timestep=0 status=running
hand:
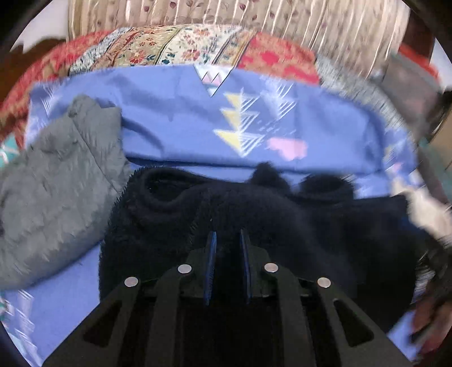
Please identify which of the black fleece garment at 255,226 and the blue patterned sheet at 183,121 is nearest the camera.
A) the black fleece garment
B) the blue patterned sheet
A)
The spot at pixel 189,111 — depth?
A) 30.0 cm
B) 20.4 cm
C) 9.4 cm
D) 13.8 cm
A)
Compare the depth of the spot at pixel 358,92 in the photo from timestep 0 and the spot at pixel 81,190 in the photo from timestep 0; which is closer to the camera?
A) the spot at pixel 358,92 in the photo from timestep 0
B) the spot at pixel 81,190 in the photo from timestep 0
B)
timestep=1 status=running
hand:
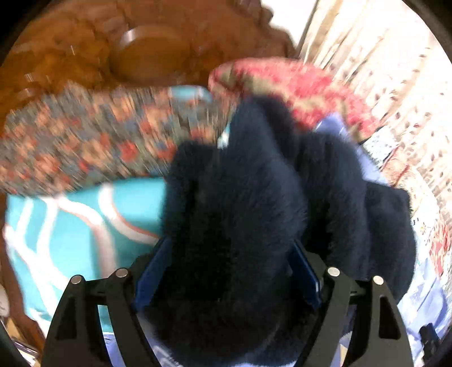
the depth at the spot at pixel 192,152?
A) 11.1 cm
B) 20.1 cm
A)
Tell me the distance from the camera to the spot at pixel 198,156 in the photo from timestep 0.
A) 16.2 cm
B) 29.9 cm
B)
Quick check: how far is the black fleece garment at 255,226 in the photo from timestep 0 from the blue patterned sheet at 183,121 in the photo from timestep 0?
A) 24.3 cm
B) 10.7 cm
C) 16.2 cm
A)
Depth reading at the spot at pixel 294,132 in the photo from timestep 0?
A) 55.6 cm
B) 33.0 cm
B)
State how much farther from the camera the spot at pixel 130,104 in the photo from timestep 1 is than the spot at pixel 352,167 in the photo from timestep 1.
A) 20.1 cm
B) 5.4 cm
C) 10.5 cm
B)
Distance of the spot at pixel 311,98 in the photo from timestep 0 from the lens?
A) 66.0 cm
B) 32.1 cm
B)
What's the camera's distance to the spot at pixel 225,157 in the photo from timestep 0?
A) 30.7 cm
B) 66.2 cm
A)
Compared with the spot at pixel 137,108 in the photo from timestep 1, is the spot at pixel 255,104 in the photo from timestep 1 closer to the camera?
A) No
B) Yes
B)
